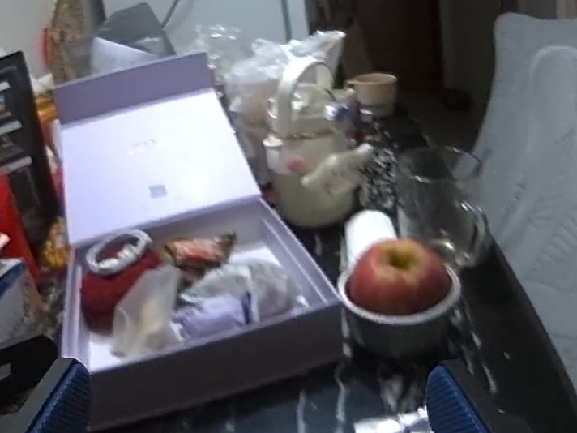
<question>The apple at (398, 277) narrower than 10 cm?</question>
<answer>yes</answer>
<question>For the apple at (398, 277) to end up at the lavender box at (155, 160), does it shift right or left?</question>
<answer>left</answer>
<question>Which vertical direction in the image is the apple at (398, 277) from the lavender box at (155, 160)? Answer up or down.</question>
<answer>down</answer>
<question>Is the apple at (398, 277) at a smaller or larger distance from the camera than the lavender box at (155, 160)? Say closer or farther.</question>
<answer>closer</answer>
